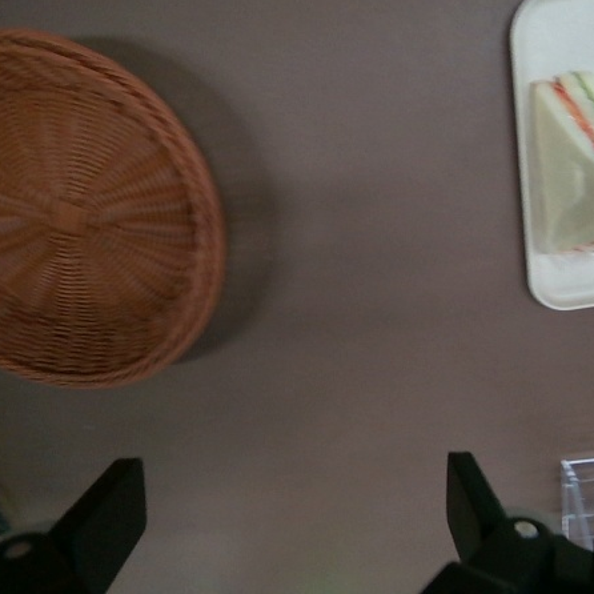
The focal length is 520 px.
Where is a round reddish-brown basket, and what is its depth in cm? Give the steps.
Location: (63, 208)
Edge pixels: (85, 48), (85, 386)
Size in pixels = 386 - 48 = 338 px
Physical size ~ 28.4 cm
Distance from the camera = focal length * physical size / size in pixels = 520 * 28.4 / 338 = 43.7 cm
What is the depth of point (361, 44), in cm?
41.3
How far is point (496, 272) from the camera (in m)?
0.472
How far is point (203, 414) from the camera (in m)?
0.533
